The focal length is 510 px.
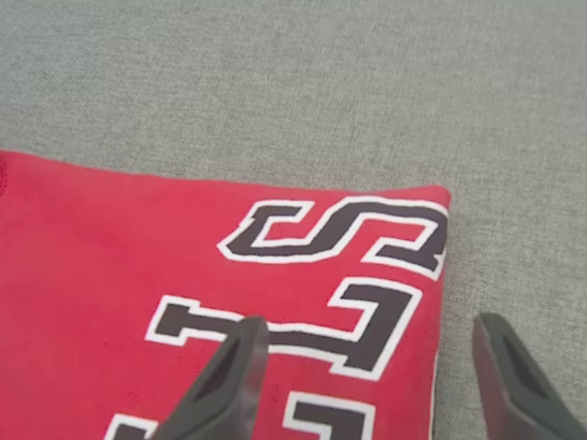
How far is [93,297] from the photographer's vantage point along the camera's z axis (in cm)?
14.8

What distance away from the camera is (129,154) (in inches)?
8.01

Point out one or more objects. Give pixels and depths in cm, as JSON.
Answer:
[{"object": "garment", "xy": [66, 306], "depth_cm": 14.8}]

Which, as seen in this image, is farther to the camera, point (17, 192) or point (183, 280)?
point (17, 192)

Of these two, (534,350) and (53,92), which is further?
(53,92)

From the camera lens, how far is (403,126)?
180 millimetres

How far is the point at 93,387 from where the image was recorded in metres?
0.13

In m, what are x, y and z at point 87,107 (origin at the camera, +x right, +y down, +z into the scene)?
(-0.083, -0.045, 0.221)

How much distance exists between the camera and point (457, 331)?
5.59 inches

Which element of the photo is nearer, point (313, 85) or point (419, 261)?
point (419, 261)

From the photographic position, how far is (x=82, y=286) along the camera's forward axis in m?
0.15

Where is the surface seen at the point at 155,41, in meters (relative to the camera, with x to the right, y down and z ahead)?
(-0.059, -0.076, 0.232)

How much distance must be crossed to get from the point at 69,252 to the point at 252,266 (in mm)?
58

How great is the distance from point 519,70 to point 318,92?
0.07 meters

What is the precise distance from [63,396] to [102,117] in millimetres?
119

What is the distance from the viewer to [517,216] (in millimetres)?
154

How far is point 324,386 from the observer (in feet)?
0.37

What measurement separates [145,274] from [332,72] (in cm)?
10.5
